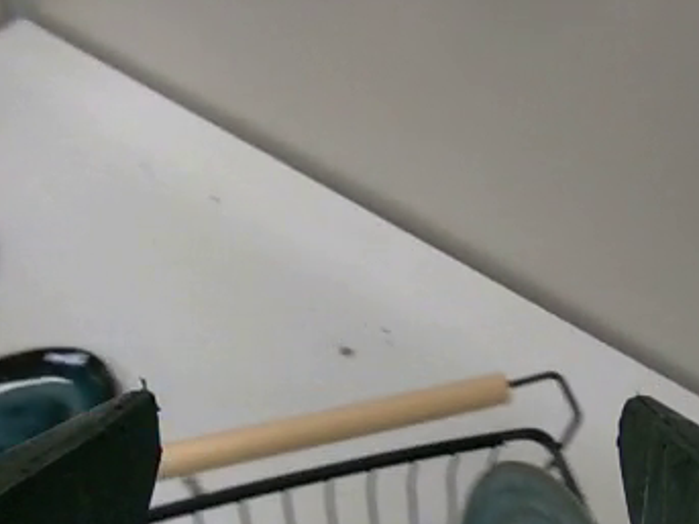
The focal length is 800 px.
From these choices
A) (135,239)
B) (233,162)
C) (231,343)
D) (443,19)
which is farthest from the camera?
(233,162)

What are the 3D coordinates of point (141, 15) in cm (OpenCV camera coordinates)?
(-20.4, -24.3, 82.4)

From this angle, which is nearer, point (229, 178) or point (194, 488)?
point (194, 488)

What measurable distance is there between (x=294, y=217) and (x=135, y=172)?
0.552 ft

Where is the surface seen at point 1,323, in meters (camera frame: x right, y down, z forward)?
(-0.296, 0.053, 0.705)

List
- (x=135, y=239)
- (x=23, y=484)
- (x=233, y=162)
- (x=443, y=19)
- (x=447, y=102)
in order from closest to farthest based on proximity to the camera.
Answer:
(x=23, y=484), (x=443, y=19), (x=447, y=102), (x=135, y=239), (x=233, y=162)

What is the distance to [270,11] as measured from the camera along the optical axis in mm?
696

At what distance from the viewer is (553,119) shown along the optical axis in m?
0.58

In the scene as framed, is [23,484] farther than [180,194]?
No

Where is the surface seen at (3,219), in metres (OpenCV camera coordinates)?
(-0.322, -0.039, 0.777)

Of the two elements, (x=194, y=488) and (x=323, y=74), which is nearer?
(x=194, y=488)

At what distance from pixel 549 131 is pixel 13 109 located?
1.887 ft

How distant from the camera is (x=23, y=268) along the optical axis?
2.436 ft

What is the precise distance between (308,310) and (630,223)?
28.7 cm

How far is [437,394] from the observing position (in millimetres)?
444

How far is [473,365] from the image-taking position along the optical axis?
0.69 metres

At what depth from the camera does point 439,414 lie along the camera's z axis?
1.453 ft

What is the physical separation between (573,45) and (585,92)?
35 mm

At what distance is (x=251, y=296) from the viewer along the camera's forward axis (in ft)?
2.38

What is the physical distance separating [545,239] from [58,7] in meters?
0.60

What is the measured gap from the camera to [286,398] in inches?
26.12

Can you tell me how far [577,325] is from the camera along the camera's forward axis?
0.71m

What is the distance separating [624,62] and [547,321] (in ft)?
0.91
